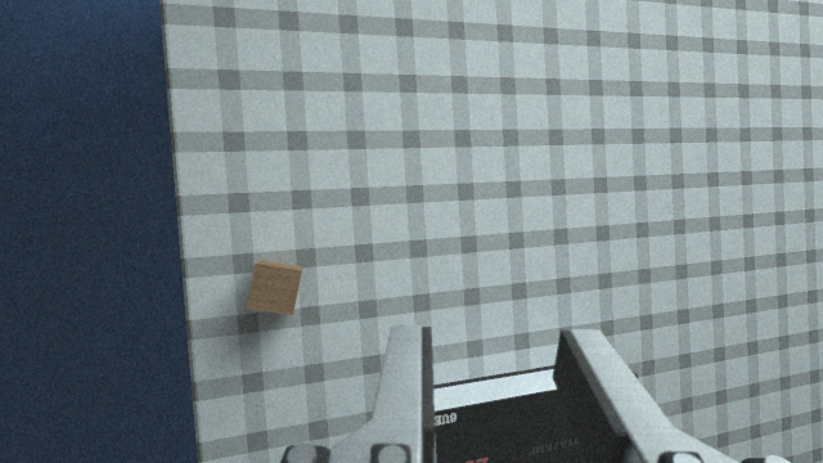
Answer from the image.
the cube @ (274, 287) horizontal offset from tool tip = Left 86 mm.
finger-to-spot at pixel (187, 314) gap = 158 mm.
lateral correction for the spot at pixel (534, 360) = Right 49 mm.
the spot at pixel (283, 206) relative offset (hand frame) = Left 89 mm, then up 5 mm, then forward 106 mm.
jaw tips to the cube @ (274, 287) forward along the approach axis = 73 mm.
TCP to the spot at pixel (534, 360) along tool axis = 111 mm.
